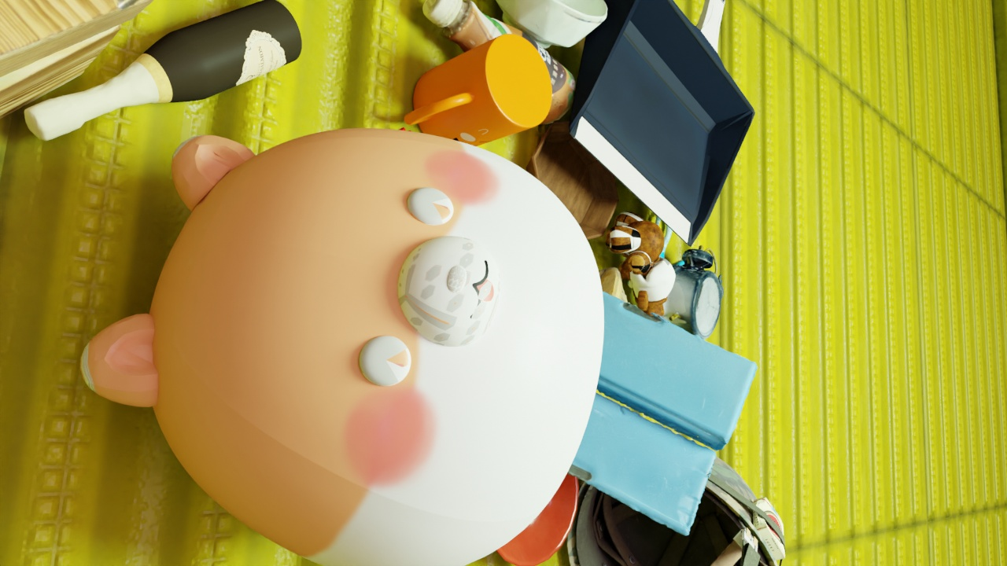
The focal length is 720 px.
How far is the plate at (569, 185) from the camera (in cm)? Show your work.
Edges: (540, 138), (611, 219)
Physical size: about 11.2 cm
Apparent size = sqrt((611 - 540)^2 + (219 - 138)^2) = 108 px
Depth = focal length * physical size / apparent size = 720 * 11.2 / 108 = 74.7 cm
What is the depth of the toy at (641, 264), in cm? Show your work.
Edges: (625, 211), (662, 316)
Physical size: about 12.1 cm
Apparent size = sqrt((662 - 625)^2 + (316 - 211)^2) = 111 px
Depth = focal length * physical size / apparent size = 720 * 12.1 / 111 = 78.5 cm
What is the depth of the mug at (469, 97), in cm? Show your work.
Edges: (407, 123), (543, 61)
Physical size: about 12.7 cm
Apparent size = sqrt((543 - 407)^2 + (123 - 61)^2) = 149 px
Depth = focal length * physical size / apparent size = 720 * 12.7 / 149 = 61.4 cm
